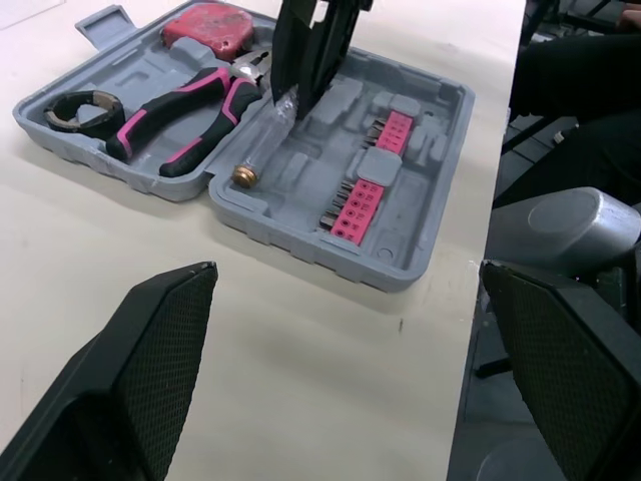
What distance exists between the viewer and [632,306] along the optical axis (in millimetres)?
231

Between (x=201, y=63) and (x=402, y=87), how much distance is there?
151 mm

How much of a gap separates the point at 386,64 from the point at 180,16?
0.536 ft

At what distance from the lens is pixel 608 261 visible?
11.53 inches

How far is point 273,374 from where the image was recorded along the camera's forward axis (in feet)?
0.545

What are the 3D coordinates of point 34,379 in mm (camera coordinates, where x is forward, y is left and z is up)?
(156, 113, -55)

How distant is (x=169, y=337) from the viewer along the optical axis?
73mm

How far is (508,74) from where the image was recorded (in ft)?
1.144

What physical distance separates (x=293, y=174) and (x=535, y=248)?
9.87 inches

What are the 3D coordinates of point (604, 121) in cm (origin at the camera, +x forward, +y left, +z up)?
(78.0, -57.3, 24.2)

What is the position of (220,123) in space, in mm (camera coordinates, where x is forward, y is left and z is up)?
(238, 60, 71)

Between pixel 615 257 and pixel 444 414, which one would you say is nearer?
pixel 444 414

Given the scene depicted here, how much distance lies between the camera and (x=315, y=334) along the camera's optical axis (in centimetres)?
17.9

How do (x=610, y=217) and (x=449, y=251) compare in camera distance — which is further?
(x=610, y=217)

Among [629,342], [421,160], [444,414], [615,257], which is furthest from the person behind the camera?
[615,257]

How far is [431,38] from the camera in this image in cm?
37.2

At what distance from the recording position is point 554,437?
0.239ft

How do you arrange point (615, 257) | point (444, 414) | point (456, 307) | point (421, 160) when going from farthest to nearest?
1. point (615, 257)
2. point (421, 160)
3. point (456, 307)
4. point (444, 414)

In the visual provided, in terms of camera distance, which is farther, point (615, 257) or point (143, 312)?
point (615, 257)

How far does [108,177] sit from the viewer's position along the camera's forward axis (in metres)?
0.219

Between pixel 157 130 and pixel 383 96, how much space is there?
15.3cm

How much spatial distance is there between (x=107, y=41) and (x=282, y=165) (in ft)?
0.532
